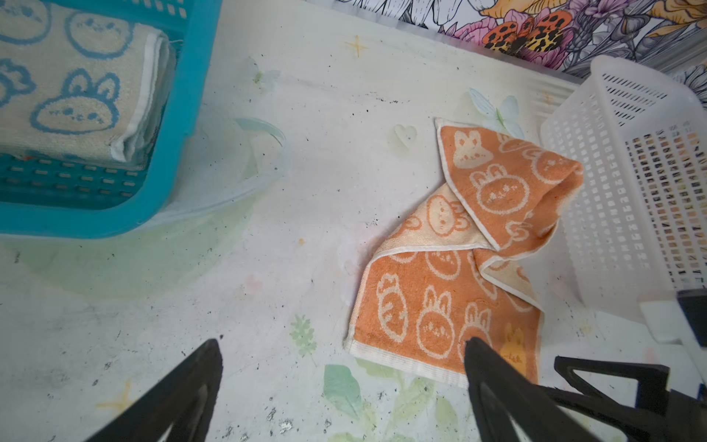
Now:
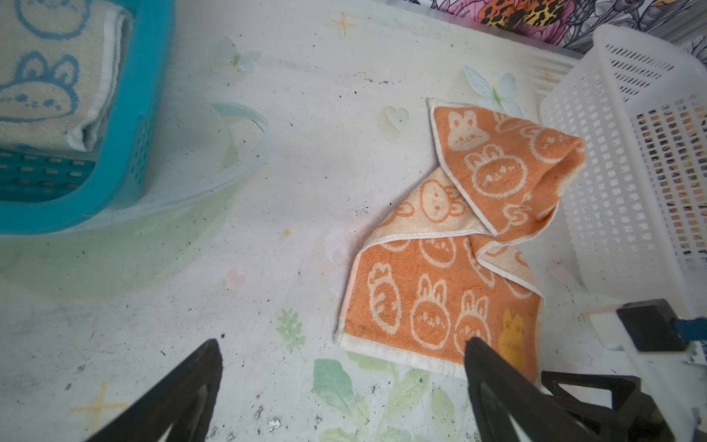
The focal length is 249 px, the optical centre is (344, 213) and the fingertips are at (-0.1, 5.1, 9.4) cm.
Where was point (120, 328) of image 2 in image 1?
[145, 328]
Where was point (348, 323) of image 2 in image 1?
[357, 330]
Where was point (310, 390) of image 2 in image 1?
[321, 395]
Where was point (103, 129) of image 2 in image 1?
[140, 142]
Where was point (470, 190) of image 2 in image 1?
[474, 207]
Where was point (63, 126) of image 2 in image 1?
[107, 139]
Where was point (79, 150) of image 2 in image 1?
[120, 161]
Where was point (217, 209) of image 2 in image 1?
[237, 217]
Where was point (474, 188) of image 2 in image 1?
[478, 205]
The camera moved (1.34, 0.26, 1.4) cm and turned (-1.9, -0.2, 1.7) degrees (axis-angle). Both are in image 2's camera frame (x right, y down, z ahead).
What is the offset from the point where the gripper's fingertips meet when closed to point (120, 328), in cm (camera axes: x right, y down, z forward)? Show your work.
Same point in image 1: (145, 328)
Lens distortion: small
With the camera's turn undone = (145, 328) rotated by (1.9, 0.2, -1.7) degrees = (153, 324)
Shift in x = 153 - 120 = 33 px
Pixels from centre = 153 - 344 = -191 px
Depth = (focal length × move right - pixels from centre × move ahead) / shift = (249 × 1.34 - (-191) × 1.4) / 33 = (333.66 - (-267.4)) / 33 = 601.06 / 33 = 18.2 cm
Right of the camera ≈ -16.4 cm
Down from the camera ≈ 8.0 cm
Offset = (right, down, depth) - fingertips = (-16.4, 8.0, 18.2) - (-0.1, 5.1, 9.4) = (-16.3, 2.9, 8.8) cm
Between the fingers? no
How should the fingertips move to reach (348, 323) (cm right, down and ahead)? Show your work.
Same point in image 1: (357, 330)
Lens distortion: small
With the camera's turn undone = (357, 330) rotated by (1.9, 0.2, -1.7) degrees = (361, 320)
Shift in x = 361 - 348 = 13 px
Pixels from centre = 361 - 344 = 17 px
Depth = (focal length × move right - pixels from centre × move ahead) / shift = (249 × 1.34 - 17 × 1.4) / 13 = (333.66 - 23.8) / 13 = 309.86 / 13 = 23.8 cm
Right of the camera ≈ 0.4 cm
Down from the camera ≈ 9.9 cm
Offset = (right, down, depth) - fingertips = (0.4, 9.9, 23.8) - (-0.1, 5.1, 9.4) = (0.5, 4.8, 14.4) cm
Between the fingers? no
